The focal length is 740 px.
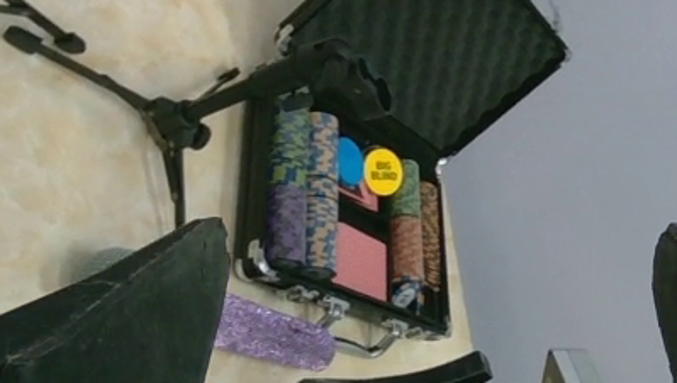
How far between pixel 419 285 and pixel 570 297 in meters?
0.255

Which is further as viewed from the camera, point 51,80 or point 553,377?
point 51,80

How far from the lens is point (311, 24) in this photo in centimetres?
68.5

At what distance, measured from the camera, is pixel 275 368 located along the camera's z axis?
634mm

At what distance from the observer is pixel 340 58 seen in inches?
18.57

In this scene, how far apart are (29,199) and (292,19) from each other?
285mm

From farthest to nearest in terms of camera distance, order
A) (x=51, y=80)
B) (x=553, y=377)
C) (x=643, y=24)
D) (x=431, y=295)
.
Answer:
(x=643, y=24) → (x=431, y=295) → (x=51, y=80) → (x=553, y=377)

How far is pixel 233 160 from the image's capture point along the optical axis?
0.659m

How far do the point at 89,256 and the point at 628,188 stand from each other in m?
0.645

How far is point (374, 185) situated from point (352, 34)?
164 millimetres

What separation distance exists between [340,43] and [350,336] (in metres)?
0.344

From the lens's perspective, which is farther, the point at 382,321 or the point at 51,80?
the point at 382,321

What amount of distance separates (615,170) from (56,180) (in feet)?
2.167

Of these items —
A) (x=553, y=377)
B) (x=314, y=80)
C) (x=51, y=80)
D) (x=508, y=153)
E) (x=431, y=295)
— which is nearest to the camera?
(x=553, y=377)

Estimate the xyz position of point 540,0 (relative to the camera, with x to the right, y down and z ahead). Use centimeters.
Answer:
(28.5, -26.9, 99.5)

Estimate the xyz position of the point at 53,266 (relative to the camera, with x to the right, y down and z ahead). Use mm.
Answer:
(-181, 48, 501)

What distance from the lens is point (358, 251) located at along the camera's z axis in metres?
0.735

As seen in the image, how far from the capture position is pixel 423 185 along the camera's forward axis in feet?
2.767

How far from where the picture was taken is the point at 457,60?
785 millimetres

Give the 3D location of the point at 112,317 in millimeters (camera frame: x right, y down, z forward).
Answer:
(-30, 17, 105)

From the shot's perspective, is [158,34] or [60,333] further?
[158,34]

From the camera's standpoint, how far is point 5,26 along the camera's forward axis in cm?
51.8

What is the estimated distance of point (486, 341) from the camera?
978 mm
